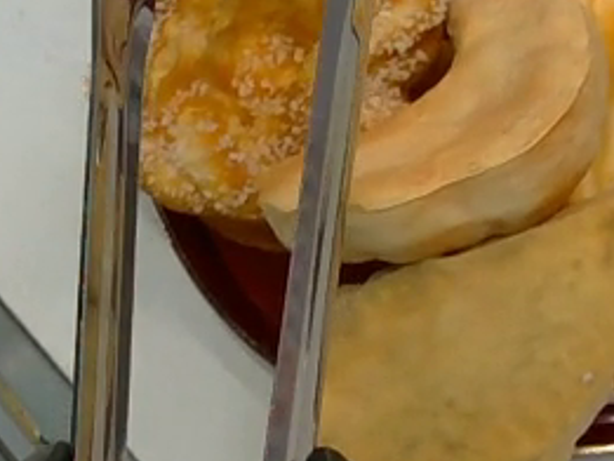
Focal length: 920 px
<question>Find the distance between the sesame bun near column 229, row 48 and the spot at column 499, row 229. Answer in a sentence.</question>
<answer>A straight line from the sesame bun near column 229, row 48 to the spot at column 499, row 229 would be 118 millimetres long.</answer>
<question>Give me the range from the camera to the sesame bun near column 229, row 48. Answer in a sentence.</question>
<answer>The z-distance from the camera to the sesame bun near column 229, row 48 is 322 millimetres.</answer>
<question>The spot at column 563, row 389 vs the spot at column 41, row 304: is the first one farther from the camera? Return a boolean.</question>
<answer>false</answer>
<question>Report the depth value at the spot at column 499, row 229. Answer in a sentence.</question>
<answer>The camera sees the spot at column 499, row 229 at a depth of 258 millimetres.</answer>
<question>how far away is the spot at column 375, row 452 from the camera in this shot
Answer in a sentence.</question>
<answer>In camera coordinates, the spot at column 375, row 452 has a depth of 266 millimetres.</answer>
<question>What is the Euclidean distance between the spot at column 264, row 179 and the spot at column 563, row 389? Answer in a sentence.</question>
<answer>Measured in 3D, the distance from the spot at column 264, row 179 to the spot at column 563, row 389 is 102 millimetres.</answer>
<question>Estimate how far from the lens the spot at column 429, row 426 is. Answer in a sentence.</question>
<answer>The scene depth at the spot at column 429, row 426 is 261 millimetres.</answer>
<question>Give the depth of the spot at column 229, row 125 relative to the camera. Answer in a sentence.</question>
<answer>The spot at column 229, row 125 appears at a camera distance of 292 millimetres.</answer>
